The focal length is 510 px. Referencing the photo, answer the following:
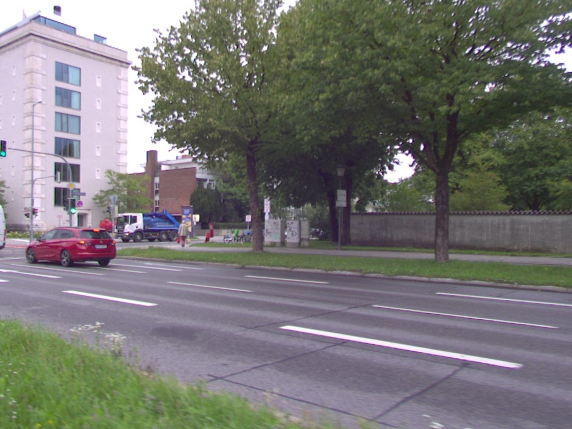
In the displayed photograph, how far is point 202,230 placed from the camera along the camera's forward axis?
73711 millimetres

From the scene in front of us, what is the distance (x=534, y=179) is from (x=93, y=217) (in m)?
49.6

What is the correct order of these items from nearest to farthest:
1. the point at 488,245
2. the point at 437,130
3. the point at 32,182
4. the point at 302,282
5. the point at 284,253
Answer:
the point at 302,282
the point at 437,130
the point at 284,253
the point at 488,245
the point at 32,182

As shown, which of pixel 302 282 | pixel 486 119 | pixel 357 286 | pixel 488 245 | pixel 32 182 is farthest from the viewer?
pixel 32 182

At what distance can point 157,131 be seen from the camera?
66.1ft

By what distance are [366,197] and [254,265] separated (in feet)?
77.2

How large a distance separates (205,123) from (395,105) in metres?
7.00

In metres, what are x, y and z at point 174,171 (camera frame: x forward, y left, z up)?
(77.65, 17.38, 6.48)

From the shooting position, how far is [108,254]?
17786 millimetres

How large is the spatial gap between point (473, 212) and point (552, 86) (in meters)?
13.3

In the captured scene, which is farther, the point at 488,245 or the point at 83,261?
the point at 488,245

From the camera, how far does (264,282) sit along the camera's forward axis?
46.7 ft

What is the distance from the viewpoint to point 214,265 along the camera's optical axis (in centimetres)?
2042

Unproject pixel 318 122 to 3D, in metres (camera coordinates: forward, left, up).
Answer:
(19.59, -1.21, 3.41)

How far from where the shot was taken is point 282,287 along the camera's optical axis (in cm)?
1289

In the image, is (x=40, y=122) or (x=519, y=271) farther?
(x=40, y=122)

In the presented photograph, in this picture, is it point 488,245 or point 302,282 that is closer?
point 302,282

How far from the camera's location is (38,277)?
14.3 m

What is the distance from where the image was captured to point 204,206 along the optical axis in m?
71.0

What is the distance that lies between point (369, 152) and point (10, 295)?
2069 centimetres

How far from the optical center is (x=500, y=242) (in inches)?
1075

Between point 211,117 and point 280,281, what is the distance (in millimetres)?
7682

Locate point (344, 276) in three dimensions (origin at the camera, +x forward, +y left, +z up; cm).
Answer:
(1695, -189, -197)
